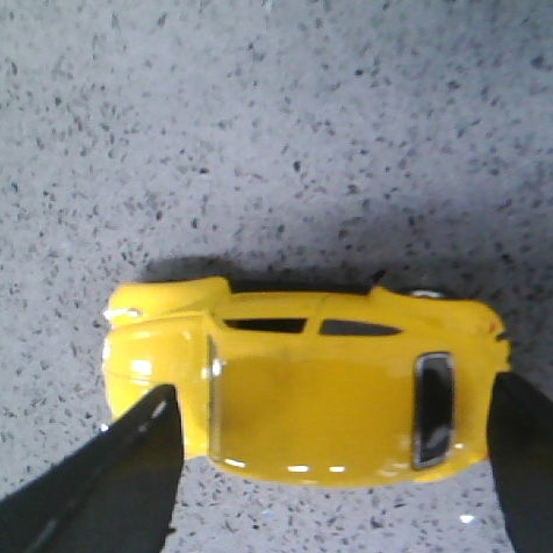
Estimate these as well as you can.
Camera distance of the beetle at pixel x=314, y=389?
125 mm
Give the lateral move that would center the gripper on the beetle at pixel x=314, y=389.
left by 7 mm
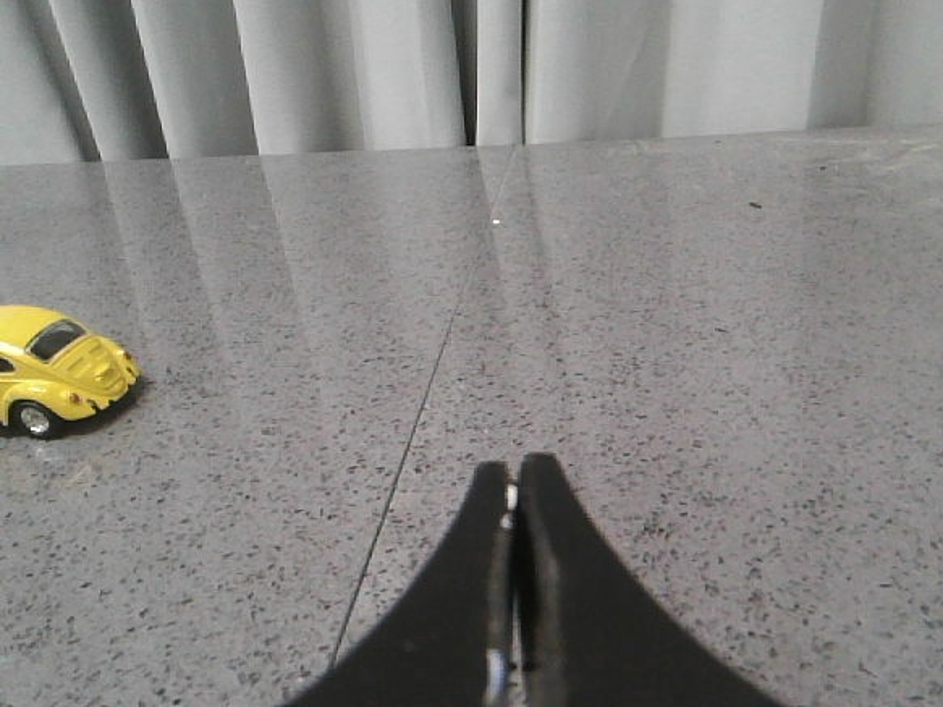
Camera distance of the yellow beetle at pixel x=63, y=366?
309 mm
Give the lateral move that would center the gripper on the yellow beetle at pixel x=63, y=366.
left by 177 mm
